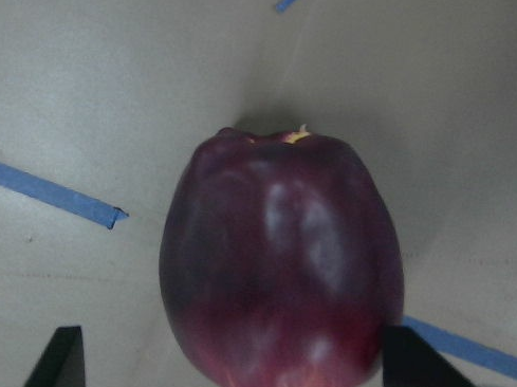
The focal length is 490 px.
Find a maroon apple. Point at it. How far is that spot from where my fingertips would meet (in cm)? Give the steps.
Where the fingertips would meet: at (229, 334), depth ≈ 16.0 cm
Maroon apple: at (280, 264), depth ≈ 13.5 cm
Forward = object depth − fingertip depth = 13.5 − 16.0 = -2.5 cm
Right of the fingertips ≈ 1.2 cm
Down from the fingertips ≈ -2.8 cm
Total distance = √(forward² + right² + down²) = √((-2.5)² + 1.2² + (-2.8)²) = 3.9 cm
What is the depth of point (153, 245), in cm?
20.7
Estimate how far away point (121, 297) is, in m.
0.216
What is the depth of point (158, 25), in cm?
18.2
